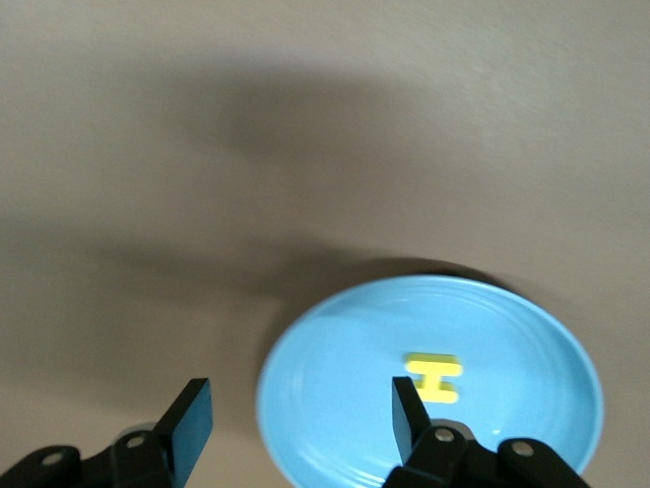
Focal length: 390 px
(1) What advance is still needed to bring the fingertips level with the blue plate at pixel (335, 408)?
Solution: About 89 millimetres along the axis.
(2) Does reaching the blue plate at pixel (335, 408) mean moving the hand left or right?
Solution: That's right.
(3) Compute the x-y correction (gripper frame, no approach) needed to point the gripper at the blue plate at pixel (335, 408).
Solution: It's 17 millimetres right and 58 millimetres down.
